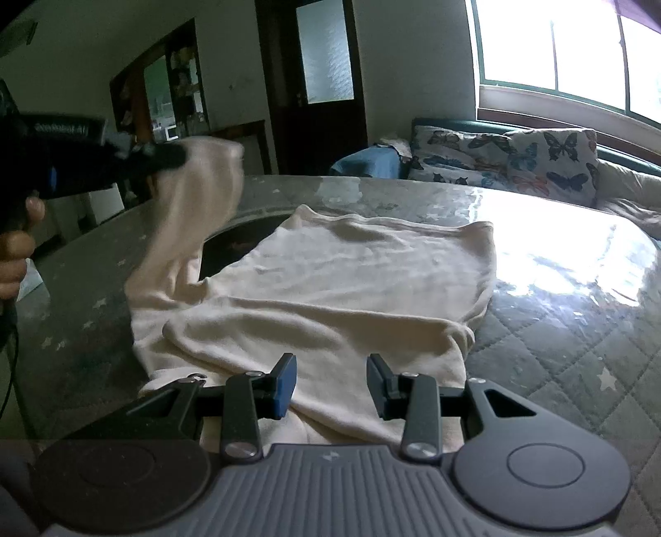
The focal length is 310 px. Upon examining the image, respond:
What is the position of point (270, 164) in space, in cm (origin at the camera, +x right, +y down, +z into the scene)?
(-53.8, -108.8, 253.0)

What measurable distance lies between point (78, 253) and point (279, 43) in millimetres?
2509

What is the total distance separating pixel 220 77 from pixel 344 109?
126.4cm

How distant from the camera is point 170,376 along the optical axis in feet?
0.61

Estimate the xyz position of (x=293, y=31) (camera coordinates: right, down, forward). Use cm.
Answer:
(-32.8, -220.4, 194.0)

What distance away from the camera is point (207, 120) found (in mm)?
2560

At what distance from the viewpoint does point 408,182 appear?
569 mm

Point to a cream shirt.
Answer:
[339, 289]

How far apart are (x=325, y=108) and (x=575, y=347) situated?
101.21 inches

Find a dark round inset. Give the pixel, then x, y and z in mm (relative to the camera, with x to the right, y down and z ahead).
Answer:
[231,244], at (-141, -61, 416)

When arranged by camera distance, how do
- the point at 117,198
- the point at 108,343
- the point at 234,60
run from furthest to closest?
the point at 117,198
the point at 234,60
the point at 108,343

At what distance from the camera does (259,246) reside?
37.7 centimetres

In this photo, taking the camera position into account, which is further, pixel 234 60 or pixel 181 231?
pixel 234 60

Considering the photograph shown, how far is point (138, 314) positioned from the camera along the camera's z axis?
255mm

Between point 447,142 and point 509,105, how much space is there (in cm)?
97.1

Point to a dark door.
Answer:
(322, 83)

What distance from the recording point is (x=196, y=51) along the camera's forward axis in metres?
2.15

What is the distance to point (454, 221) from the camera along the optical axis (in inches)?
15.67

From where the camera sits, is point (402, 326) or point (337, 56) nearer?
point (402, 326)

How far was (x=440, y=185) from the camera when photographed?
1.789 ft
